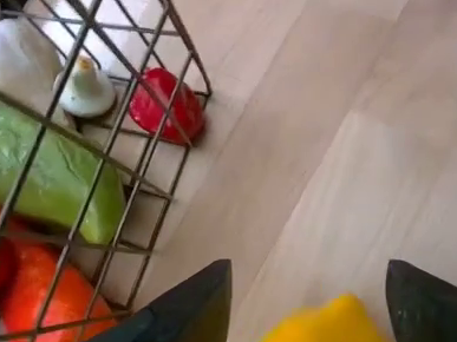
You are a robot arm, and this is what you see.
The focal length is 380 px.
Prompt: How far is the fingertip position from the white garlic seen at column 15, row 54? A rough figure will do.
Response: 18 centimeters.

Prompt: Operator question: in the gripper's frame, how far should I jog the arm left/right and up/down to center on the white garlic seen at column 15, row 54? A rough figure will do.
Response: Left: 14 centimeters, up: 7 centimeters.

